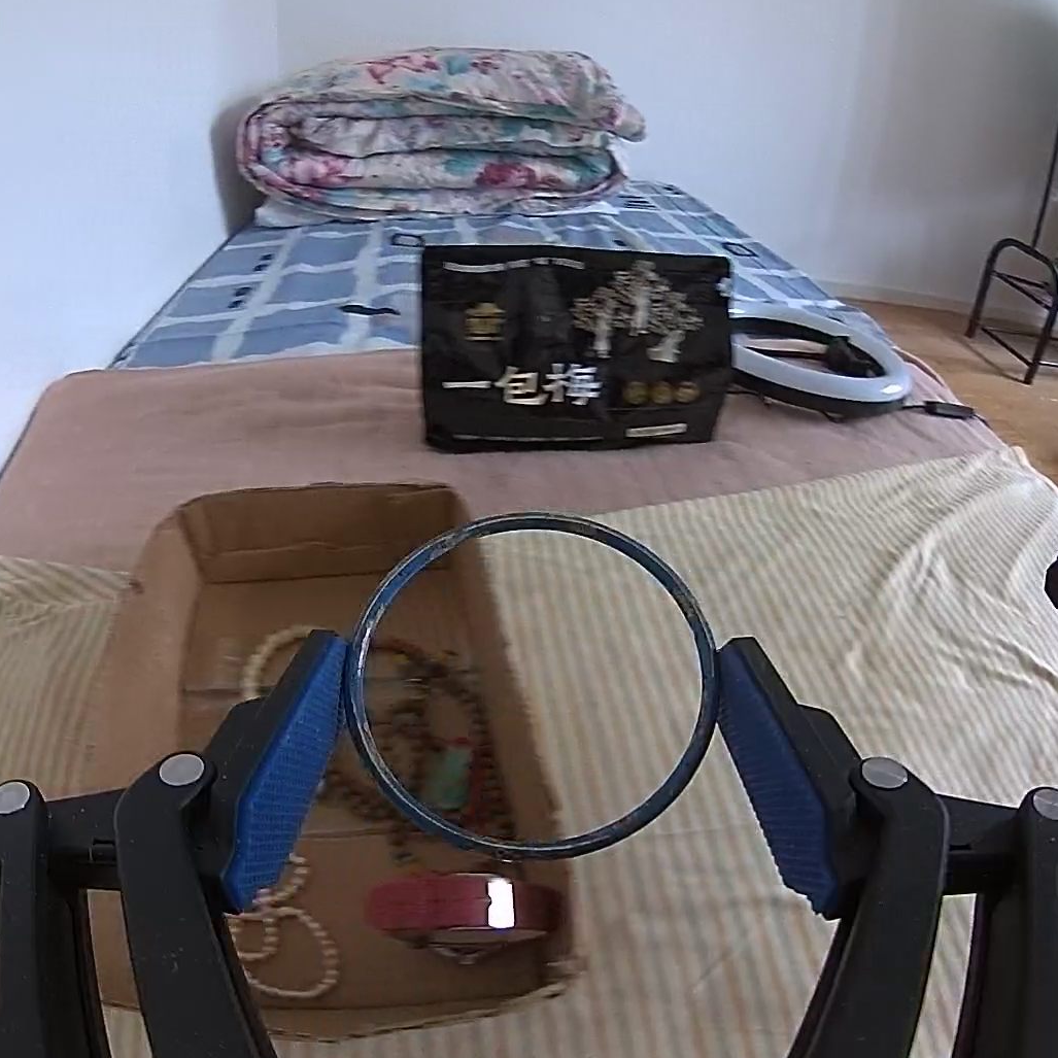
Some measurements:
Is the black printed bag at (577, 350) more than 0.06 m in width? yes
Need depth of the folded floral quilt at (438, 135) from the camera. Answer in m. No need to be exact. 1.01 m
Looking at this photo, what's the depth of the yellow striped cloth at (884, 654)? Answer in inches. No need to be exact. 13 in
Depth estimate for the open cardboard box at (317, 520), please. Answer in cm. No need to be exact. 34 cm
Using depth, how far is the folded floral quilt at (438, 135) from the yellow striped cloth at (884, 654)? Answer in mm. 1059 mm
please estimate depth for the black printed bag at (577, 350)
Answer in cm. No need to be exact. 45 cm
